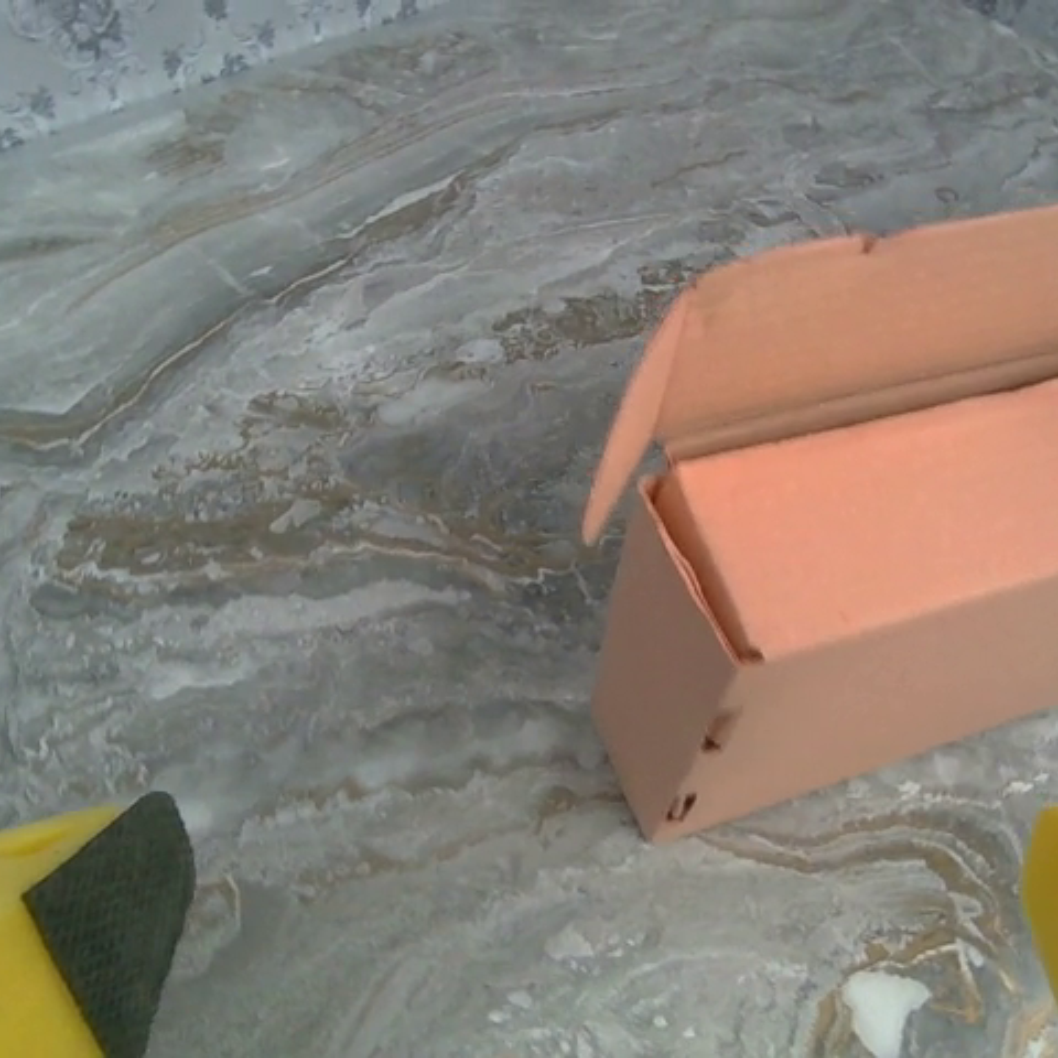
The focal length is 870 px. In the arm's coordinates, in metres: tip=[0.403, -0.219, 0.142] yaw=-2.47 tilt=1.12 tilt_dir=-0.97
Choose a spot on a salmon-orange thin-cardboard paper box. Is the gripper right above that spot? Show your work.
Salmon-orange thin-cardboard paper box: at (973, 450)
Spot straight below the gripper: (522, 1034)
Offset right in the image ≈ 0.075 m
Offset up in the image ≈ 0.083 m
Image right, in the arm's axes = (cos(yaw), sin(yaw)) = (cos(-2.47), sin(-2.47)) = (-0.783, -0.622)
Image up, in the arm's axes = (-sin(yaw), cos(yaw)) = (0.622, -0.783)
Move = offset right × image right + offset up × image up = 0.075 × (-0.783, -0.622) + 0.083 × (0.622, -0.783) = (-0.007, -0.112) m
Goal = tip + move = (0.403, -0.219) + (-0.007, -0.112) = (0.396, -0.331) m
Distance to move = √((-0.007)² + (-0.112)²) = 0.112 m
Lined up (within 0.02 m)? 0.112 ≥ 0.02, so no
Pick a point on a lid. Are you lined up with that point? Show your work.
Lid: at (785, 331)
Spot straight below the gripper: (522, 1034)
Offset right in the image ≈ 0.031 m
Offset up in the image ≈ 0.083 m
Image right, in the arm's axes = (cos(yaw), sin(yaw)) = (cos(-2.47), sin(-2.47)) = (-0.783, -0.622)
Image up, in the arm's axes = (-sin(yaw), cos(yaw)) = (0.622, -0.783)
Move = offset right × image right + offset up × image up = 0.031 × (-0.783, -0.622) + 0.083 × (0.622, -0.783) = (0.027, -0.084) m
Goal = tip + move = (0.403, -0.219) + (0.027, -0.084) = (0.430, -0.303) m
Distance to move = √(0.027² + (-0.084)²) = 0.088 m
Lined up (within 0.02 m)? 0.088 ≥ 0.02, so no
